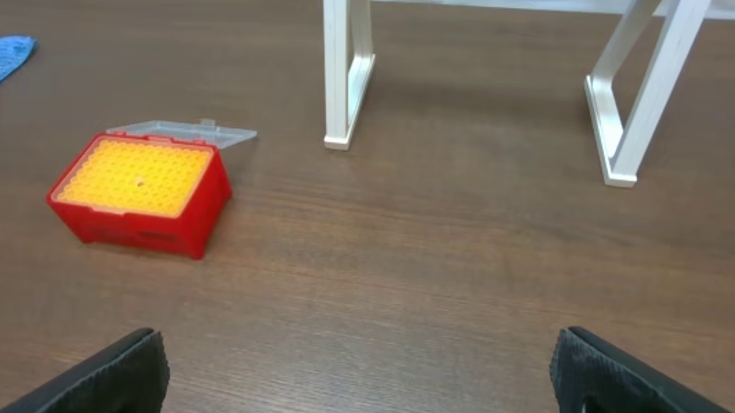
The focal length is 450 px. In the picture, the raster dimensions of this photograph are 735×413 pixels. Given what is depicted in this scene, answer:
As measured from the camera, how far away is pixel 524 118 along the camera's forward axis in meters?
0.510

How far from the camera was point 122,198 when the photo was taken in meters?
0.366

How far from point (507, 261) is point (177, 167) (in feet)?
0.975

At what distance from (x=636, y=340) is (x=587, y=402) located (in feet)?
1.031

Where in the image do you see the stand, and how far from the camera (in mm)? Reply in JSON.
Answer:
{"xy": [336, 57], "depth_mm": 419}

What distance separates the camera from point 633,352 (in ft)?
1.118

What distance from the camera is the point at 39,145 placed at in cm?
49.1

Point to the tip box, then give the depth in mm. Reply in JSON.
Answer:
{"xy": [141, 192], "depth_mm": 370}

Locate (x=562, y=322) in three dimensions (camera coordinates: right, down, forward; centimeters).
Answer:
(15.2, 9.0, 35.7)

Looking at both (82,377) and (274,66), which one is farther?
(274,66)

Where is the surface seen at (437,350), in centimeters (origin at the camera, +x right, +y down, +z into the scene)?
(5.2, 10.8, 34.4)

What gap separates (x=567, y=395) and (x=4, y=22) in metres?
0.880

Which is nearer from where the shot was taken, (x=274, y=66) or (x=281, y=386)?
(x=281, y=386)

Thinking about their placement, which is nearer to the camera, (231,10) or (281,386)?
(281,386)

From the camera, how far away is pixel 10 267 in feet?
1.287

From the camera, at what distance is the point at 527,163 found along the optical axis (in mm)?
465

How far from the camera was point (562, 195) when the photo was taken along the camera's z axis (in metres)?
0.438

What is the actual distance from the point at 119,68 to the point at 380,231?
431mm

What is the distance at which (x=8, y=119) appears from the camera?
1.707ft
